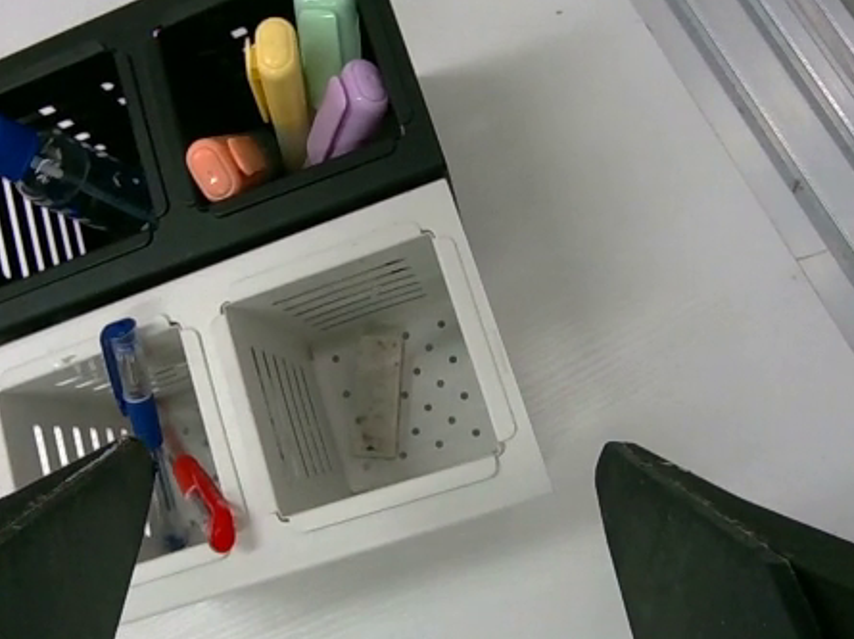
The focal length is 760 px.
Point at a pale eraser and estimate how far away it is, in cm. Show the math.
Pixel: (373, 392)
Endpoints: (379, 334), (379, 457)
Span in pixels = 457 - 334 = 123 px
Real span ≈ 5.5 cm
Distance from the camera = focal length × real span / span in pixels = 760 × 5.5 / 123 = 34.0 cm
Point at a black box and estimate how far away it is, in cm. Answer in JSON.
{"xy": [175, 29], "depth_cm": 27.7}
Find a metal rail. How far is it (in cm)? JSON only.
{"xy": [799, 144], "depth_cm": 36.6}
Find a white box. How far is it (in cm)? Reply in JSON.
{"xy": [521, 451], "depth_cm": 23.0}
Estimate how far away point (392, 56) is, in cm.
25.7
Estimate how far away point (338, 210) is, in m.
0.25
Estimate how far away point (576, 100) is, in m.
0.37
